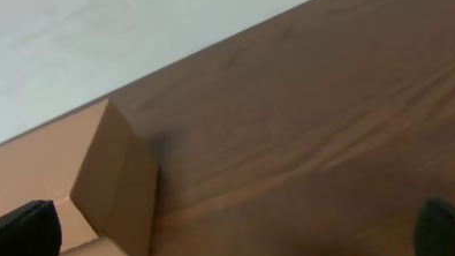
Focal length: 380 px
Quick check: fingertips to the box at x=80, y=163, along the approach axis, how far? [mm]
164 millimeters

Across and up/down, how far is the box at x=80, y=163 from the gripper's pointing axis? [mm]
left by 119 millimeters / down by 98 millimeters

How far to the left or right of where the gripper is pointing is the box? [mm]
left by 119 millimeters

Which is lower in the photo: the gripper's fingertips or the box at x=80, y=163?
the gripper's fingertips

